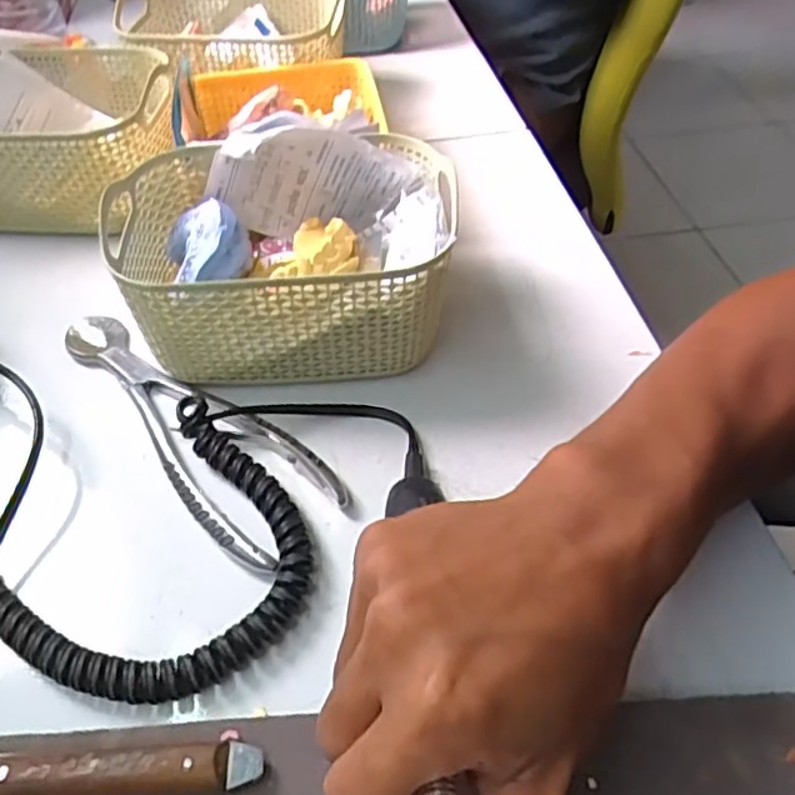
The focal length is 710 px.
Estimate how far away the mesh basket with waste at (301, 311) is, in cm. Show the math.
Edges: (97, 234), (457, 234)
Actual span across the line of sight ≈ 19.2 cm
Apparent span = 457 - 97 = 360 px
Depth = focal length × actual span / apparent span = 710 × 19.2 / 360 = 37.9 cm
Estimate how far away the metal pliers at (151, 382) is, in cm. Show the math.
Edges: (68, 353), (276, 563)
Actual span across the line of sight ≈ 15.0 cm
Apparent span = √((276 - 68)² + (563 - 353)²) = 296 px
Depth = focal length × actual span / apparent span = 710 × 15.0 / 296 = 36.0 cm
